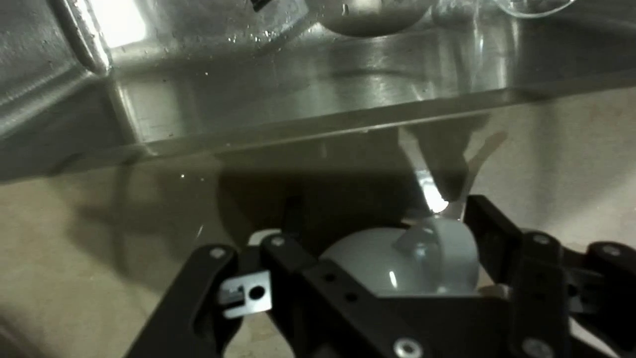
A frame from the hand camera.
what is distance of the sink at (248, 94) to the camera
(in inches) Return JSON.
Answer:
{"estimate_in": 12.1}
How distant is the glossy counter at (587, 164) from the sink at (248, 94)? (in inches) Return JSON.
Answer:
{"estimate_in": 9.4}
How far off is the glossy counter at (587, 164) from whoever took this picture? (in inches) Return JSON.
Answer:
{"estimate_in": 6.6}
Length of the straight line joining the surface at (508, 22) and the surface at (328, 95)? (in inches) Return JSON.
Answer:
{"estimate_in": 6.2}
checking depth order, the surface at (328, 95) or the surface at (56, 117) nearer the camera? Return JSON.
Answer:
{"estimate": "surface at (56, 117)"}
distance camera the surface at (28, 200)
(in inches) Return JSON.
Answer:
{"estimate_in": 6.5}
